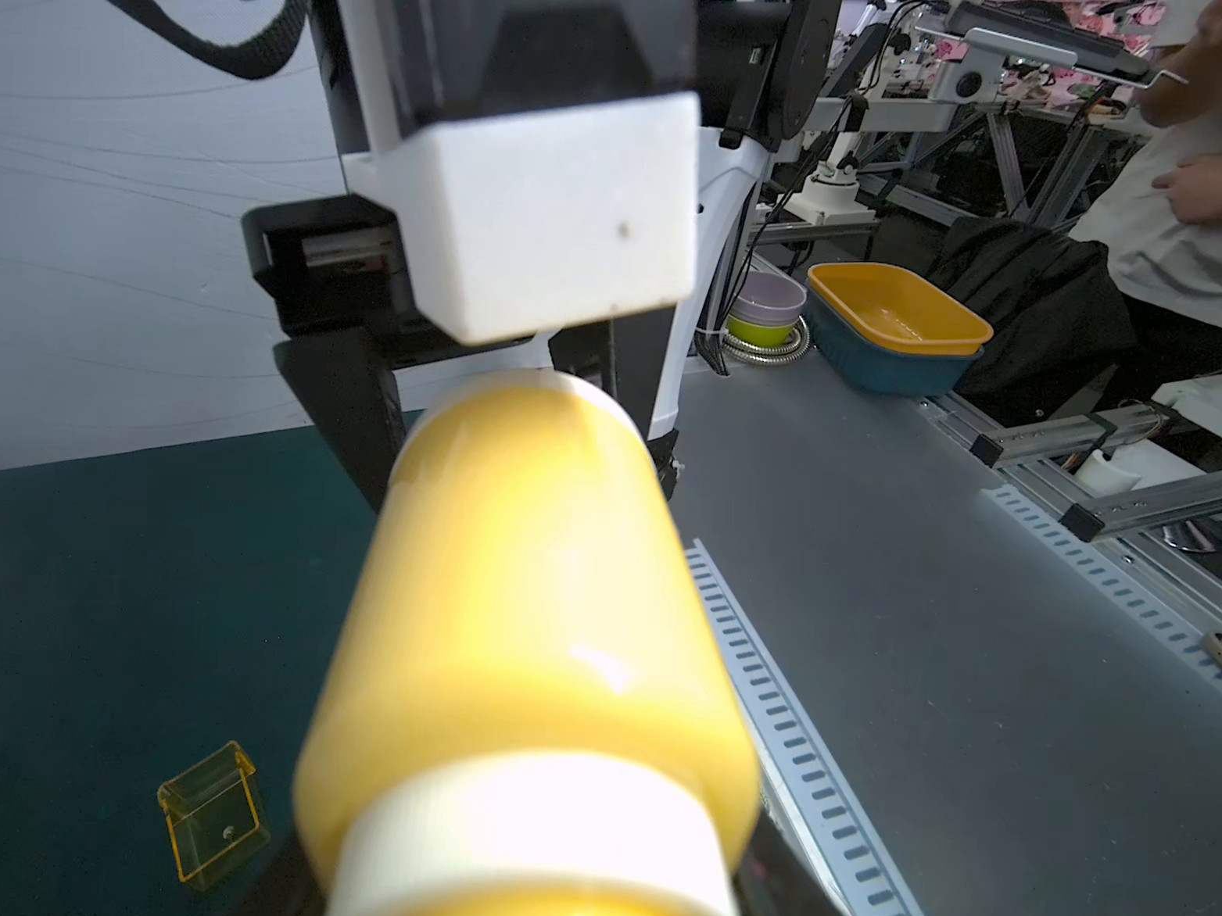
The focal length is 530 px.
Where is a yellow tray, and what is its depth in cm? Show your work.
Location: (899, 310)
Endpoints: (828, 263), (966, 356)
Apparent size = sqrt((966 - 828)^2 + (356 - 263)^2) = 166 px
Physical size ≈ 23.5 cm
Distance = focal length * physical size / apparent size = 530 * 23.5 / 166 = 75.0 cm
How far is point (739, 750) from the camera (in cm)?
6.9
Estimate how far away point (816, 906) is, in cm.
6.3
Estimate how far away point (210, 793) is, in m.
0.354
